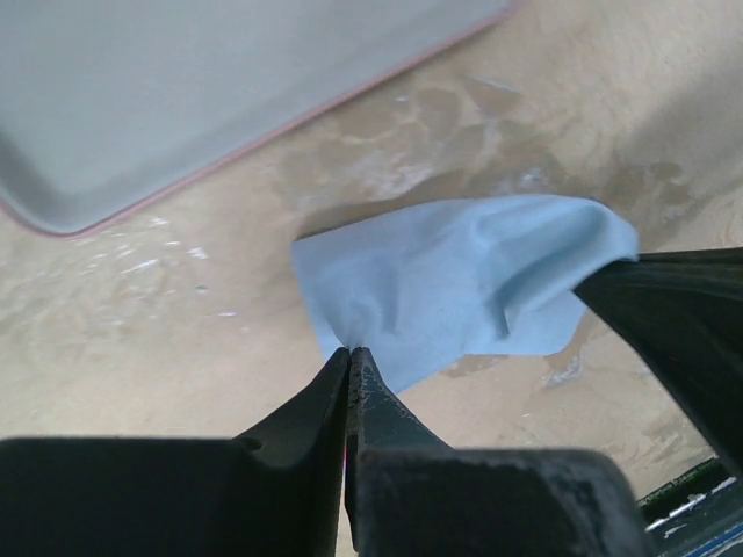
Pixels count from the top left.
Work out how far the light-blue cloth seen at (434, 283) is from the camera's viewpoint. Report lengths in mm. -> 175 millimetres
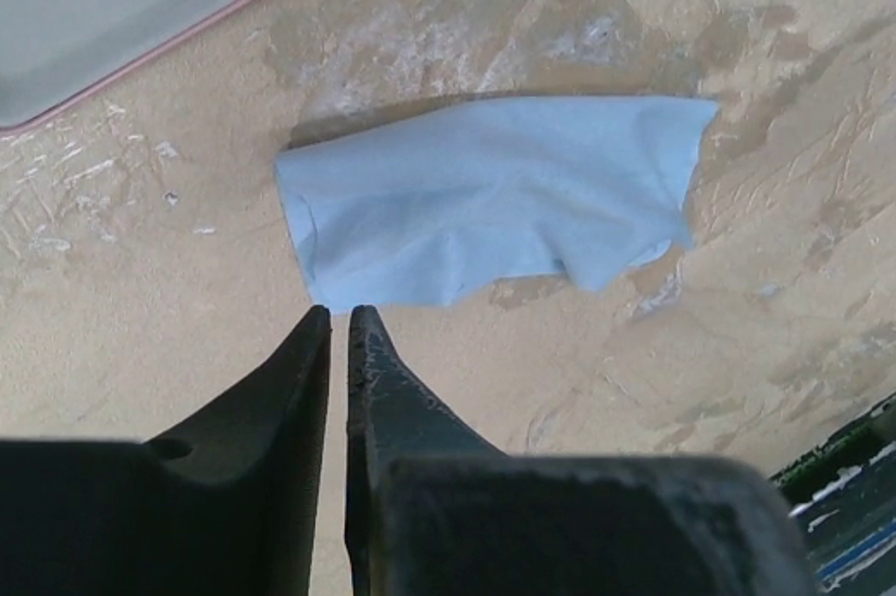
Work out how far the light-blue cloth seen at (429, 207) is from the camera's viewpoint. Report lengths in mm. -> 191 millimetres
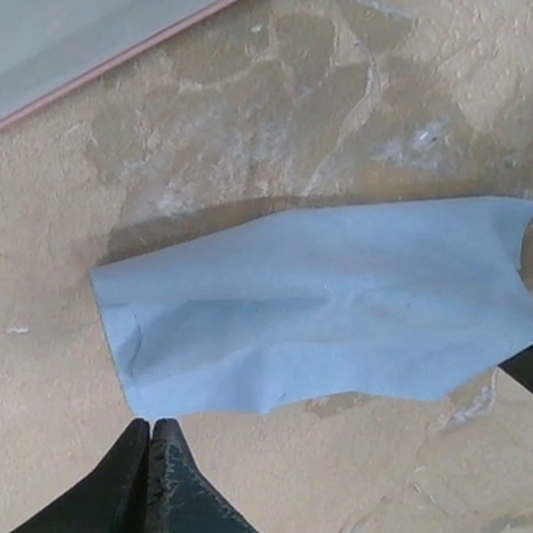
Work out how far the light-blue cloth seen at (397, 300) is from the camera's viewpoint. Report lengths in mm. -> 179 millimetres
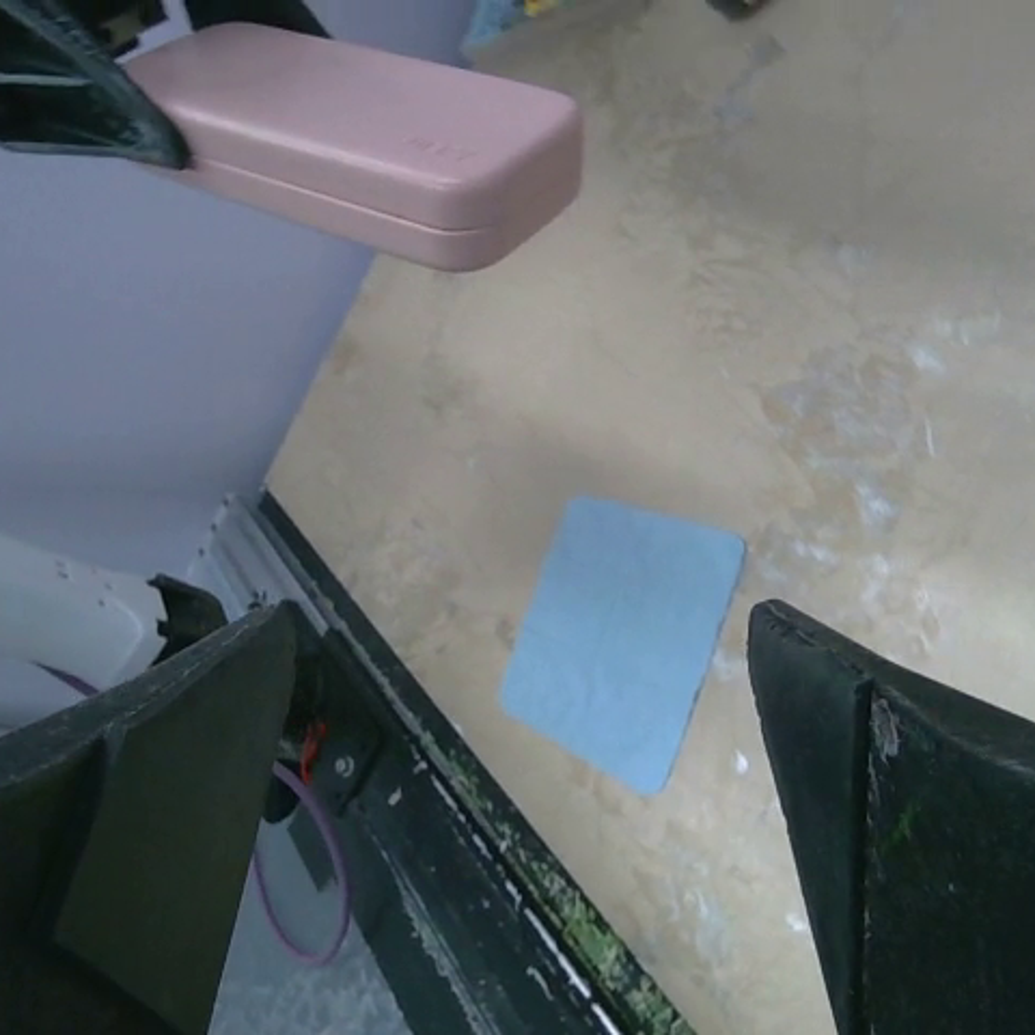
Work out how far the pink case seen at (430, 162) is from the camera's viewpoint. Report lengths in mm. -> 235 millimetres
